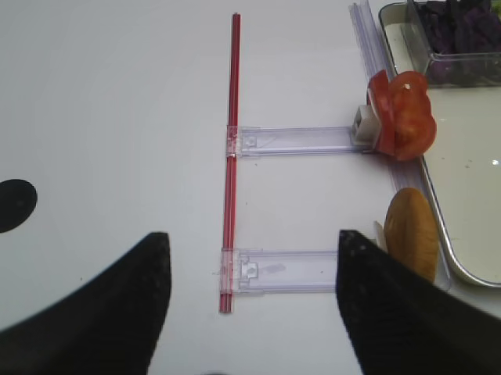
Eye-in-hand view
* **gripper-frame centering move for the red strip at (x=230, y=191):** 1.9 cm to the left / 8.9 cm down
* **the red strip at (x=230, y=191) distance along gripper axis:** 24.4 cm
